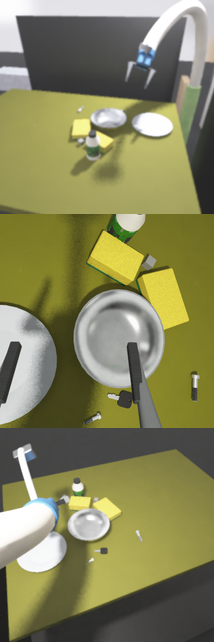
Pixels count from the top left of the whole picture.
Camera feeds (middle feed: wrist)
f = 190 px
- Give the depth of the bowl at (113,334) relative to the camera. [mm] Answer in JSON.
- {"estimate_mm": 364}
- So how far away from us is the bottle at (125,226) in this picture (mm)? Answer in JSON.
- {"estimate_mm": 322}
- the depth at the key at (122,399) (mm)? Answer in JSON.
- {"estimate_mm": 355}
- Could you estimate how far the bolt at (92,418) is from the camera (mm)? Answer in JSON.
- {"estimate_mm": 330}
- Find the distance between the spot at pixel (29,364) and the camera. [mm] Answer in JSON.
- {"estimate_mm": 309}
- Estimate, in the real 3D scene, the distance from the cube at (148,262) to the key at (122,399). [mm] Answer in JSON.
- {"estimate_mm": 270}
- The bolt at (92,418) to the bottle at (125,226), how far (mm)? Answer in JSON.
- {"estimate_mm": 333}
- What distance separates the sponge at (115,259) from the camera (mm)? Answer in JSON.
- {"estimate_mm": 347}
